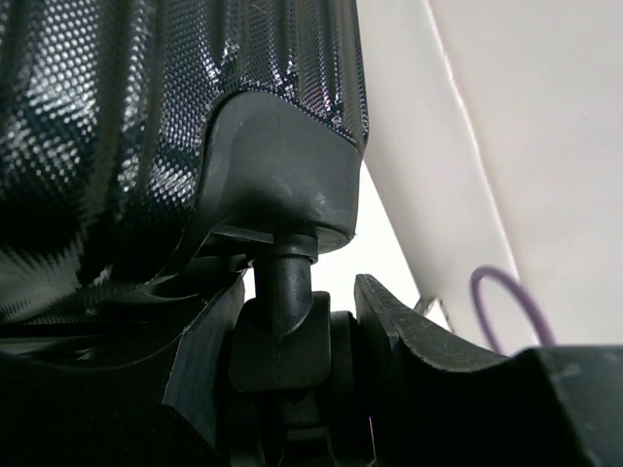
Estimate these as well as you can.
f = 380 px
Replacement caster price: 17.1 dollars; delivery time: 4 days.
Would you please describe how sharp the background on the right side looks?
Blurry and out of focus
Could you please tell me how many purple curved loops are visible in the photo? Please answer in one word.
One
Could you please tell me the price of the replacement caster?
17.1 dollars
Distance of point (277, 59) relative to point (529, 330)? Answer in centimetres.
59.6
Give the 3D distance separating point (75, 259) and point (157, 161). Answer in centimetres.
2.6
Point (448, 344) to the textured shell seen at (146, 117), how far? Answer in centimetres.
7.9
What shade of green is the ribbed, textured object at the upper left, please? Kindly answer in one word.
Black
